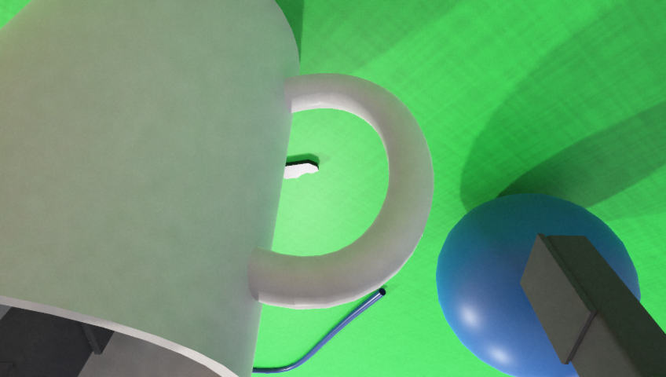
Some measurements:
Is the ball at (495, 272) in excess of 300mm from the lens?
No
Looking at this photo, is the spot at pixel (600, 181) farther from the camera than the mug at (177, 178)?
Yes
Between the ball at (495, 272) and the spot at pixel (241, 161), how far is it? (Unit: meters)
That's roughly 0.103m.
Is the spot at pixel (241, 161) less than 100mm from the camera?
Yes
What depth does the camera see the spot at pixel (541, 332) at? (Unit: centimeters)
Close to 13.4cm.
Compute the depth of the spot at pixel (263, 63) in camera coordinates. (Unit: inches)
That's 4.0in.
